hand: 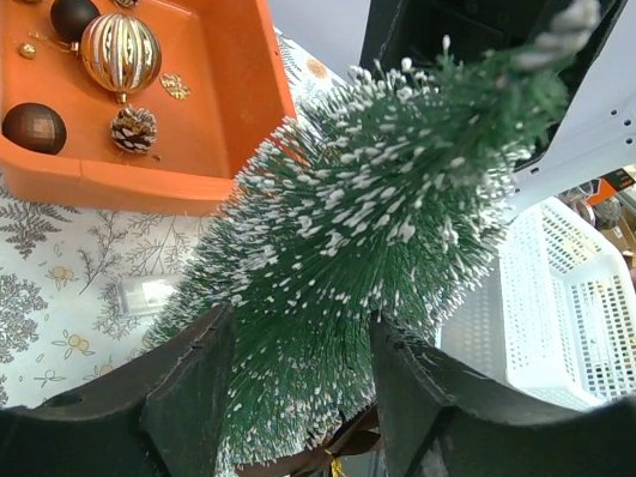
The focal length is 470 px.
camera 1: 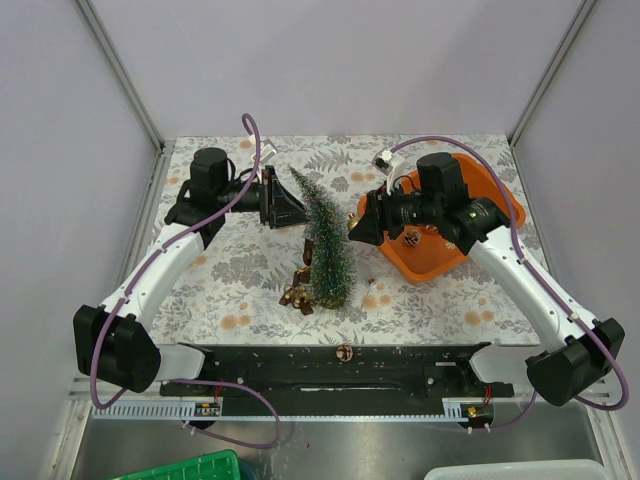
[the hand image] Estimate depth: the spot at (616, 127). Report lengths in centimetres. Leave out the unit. 46.7
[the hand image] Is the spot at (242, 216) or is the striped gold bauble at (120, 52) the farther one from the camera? striped gold bauble at (120, 52)
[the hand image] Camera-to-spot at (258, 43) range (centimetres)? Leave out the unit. 53.0
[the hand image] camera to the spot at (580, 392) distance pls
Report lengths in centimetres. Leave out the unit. 57.0
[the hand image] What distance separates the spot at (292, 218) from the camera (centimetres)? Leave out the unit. 14.2
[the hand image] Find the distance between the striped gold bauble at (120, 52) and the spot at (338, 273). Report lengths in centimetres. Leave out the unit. 40.7
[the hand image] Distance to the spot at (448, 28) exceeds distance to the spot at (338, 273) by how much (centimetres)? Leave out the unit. 8.0
